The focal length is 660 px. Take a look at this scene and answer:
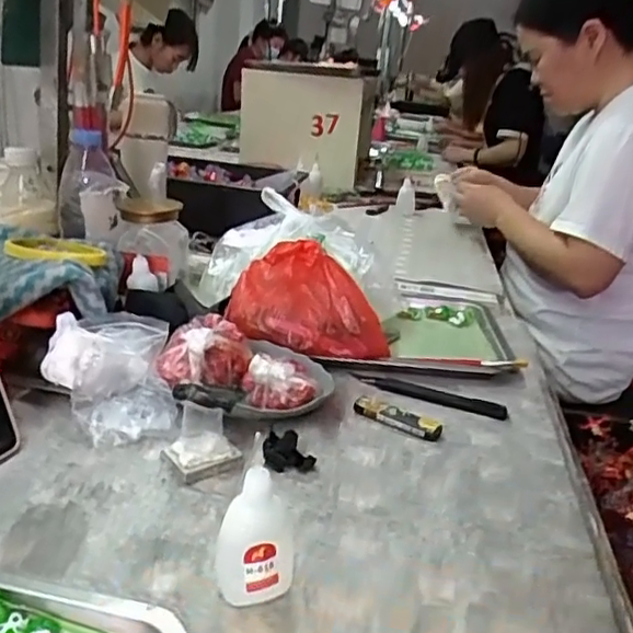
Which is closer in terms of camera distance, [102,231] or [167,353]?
[167,353]

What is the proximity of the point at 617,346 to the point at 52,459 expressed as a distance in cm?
92.4

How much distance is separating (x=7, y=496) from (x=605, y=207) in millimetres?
874

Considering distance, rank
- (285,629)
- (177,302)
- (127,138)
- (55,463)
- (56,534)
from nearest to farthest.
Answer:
(285,629)
(56,534)
(55,463)
(177,302)
(127,138)

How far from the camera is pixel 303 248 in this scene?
0.648 m

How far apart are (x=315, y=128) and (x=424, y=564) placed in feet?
4.104

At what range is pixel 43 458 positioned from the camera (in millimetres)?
491

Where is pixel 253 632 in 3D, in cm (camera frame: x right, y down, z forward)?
(-3.4, 17.3, 36.3)

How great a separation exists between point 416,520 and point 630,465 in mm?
602

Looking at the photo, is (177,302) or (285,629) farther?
(177,302)

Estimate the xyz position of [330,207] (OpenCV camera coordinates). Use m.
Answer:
(0.029, -0.227, 1.385)

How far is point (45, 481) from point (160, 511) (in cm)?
8.8

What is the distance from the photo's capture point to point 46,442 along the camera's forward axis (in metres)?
0.509

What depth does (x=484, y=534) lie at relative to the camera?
448mm

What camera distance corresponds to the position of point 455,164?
2168 millimetres

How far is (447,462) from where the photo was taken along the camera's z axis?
0.528 metres

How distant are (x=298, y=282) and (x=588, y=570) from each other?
1.165 feet

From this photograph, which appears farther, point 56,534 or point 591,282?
point 591,282

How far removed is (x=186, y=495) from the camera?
0.465 meters

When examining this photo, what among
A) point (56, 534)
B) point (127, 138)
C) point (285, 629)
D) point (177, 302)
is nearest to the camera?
point (285, 629)

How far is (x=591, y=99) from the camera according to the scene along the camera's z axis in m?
1.131

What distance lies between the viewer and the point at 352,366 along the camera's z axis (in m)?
0.654

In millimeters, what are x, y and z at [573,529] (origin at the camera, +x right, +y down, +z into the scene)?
(180, 149, 465)
